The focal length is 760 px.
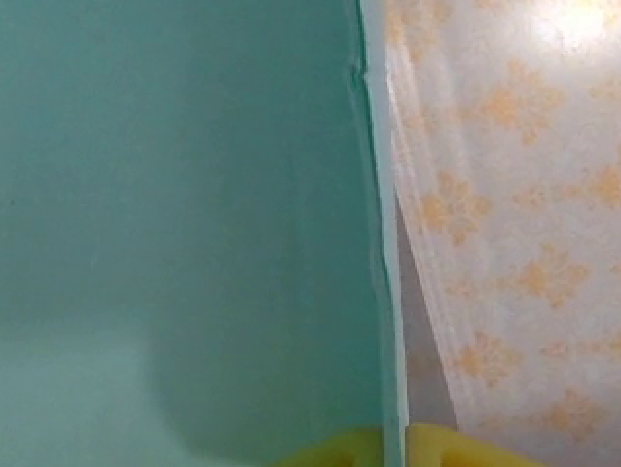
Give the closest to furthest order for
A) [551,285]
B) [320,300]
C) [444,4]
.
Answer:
[320,300] < [444,4] < [551,285]

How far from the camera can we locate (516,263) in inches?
21.74

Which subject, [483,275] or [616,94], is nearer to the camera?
[616,94]

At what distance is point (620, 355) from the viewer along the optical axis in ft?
1.888

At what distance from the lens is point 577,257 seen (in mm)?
537

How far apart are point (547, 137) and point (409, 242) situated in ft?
0.428

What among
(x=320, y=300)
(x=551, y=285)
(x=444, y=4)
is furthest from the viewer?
(x=551, y=285)

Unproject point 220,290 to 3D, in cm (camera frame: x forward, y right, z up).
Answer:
(14.4, -1.6, -1.0)

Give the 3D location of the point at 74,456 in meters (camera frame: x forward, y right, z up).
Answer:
(0.145, -0.042, -0.040)

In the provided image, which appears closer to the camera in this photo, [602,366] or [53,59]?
[53,59]

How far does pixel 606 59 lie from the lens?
1.491 ft

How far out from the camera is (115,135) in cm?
14.6

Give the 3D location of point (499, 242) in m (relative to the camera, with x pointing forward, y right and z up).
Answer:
(0.545, 0.138, -0.006)

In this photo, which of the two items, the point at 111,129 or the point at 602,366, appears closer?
the point at 111,129

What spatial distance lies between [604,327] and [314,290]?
483 millimetres

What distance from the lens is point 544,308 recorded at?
56.9 centimetres

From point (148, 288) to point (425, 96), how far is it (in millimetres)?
381

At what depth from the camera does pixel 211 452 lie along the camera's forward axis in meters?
0.141

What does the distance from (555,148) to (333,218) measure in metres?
0.392

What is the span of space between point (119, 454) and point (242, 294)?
0.036 metres

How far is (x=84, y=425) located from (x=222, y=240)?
0.135 ft

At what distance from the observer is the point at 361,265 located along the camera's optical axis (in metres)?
0.139

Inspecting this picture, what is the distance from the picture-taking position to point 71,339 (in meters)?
0.145
